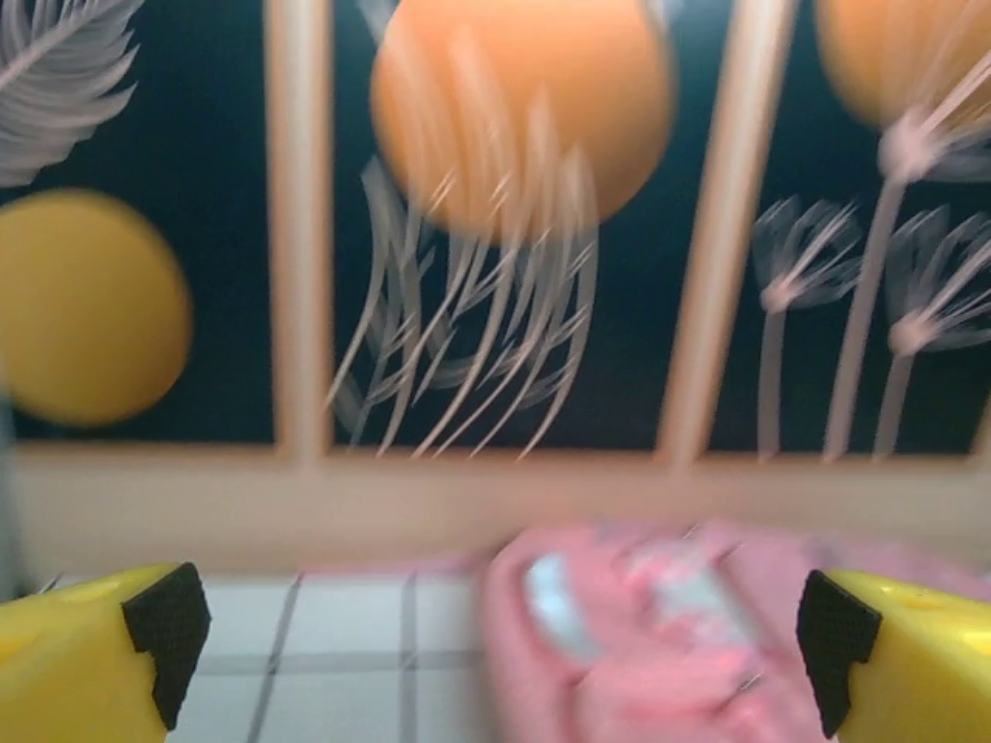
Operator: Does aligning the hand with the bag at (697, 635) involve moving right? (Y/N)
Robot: Y.
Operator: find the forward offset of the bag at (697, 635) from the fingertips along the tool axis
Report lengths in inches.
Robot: 9.1
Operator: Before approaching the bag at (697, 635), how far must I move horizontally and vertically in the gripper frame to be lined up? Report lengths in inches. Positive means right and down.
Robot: (5.5, 11.0)
